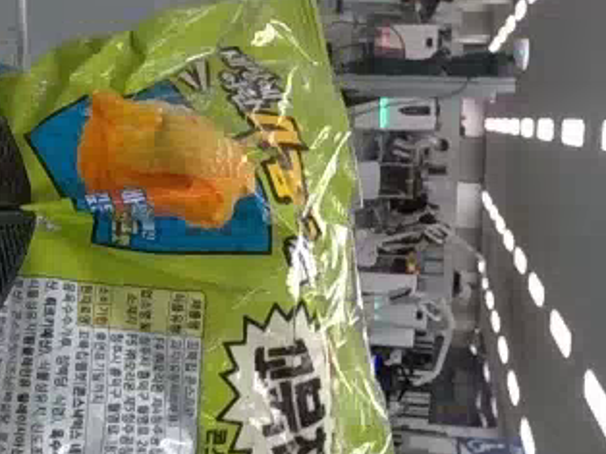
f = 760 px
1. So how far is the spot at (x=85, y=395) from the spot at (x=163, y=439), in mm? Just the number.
23
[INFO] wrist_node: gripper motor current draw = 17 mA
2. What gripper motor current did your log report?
The log reported a gripper motor current of 17 mA.
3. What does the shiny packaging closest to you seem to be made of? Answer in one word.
Plastic
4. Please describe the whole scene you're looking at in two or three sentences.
A glossy green package with Korean text and a picture of an orange snack fills the left side of the view, with a dark gripper part at the left edge. Behind it is a big indoor space with white machines and other equipment, lit by rows of bright ceiling lights. The view is turned sideways, so the ceiling appears on the right.
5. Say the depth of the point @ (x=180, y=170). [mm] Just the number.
200
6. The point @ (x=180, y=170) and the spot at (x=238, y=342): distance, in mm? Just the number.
48
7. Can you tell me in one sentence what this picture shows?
It shows a shiny green snack bag with Korean writing held up close to the camera, with a large room full of equipment behind it.
